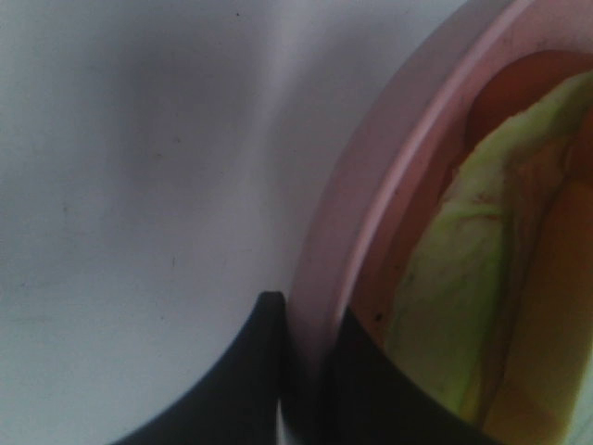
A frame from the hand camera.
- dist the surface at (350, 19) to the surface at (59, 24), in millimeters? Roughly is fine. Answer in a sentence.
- The distance from the surface at (350, 19) to the surface at (59, 24) is 119 mm.
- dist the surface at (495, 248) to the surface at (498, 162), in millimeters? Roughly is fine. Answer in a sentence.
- The distance from the surface at (495, 248) to the surface at (498, 162) is 23 mm.
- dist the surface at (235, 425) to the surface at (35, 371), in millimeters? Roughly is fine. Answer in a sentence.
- The distance from the surface at (235, 425) to the surface at (35, 371) is 132 mm.
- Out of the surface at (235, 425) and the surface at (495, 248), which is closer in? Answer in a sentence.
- Between the surface at (235, 425) and the surface at (495, 248), the one that comes first in depth is the surface at (235, 425).
